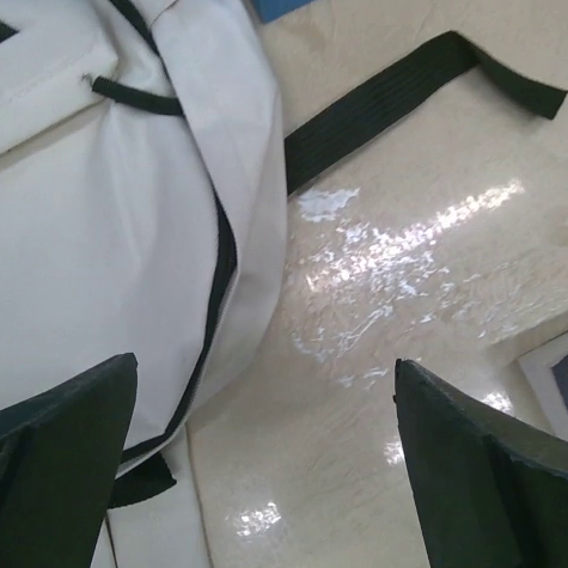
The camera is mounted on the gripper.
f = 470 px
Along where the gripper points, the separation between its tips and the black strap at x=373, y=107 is 0.158 meters.
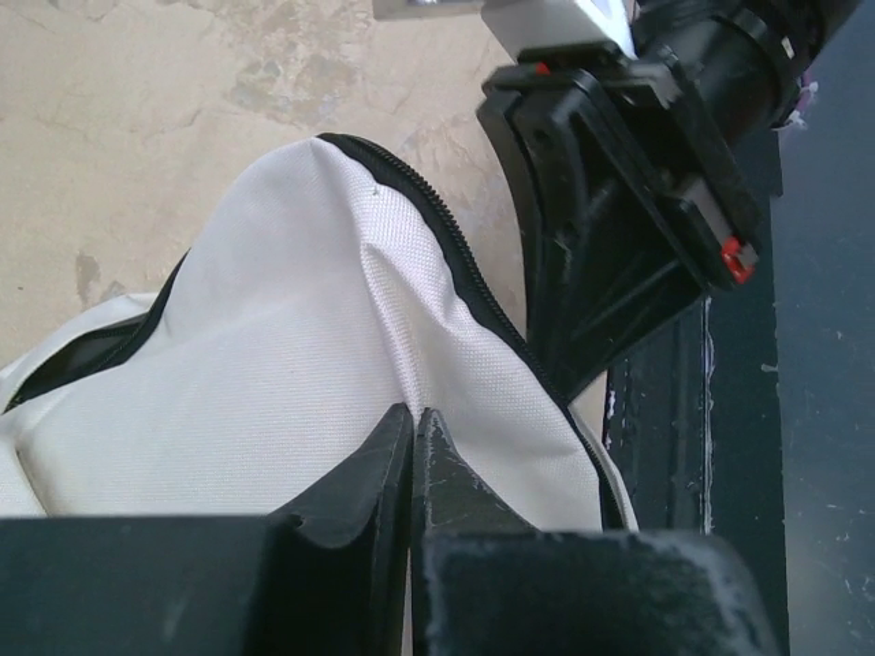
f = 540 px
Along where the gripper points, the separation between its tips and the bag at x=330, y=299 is 0.045 meters.
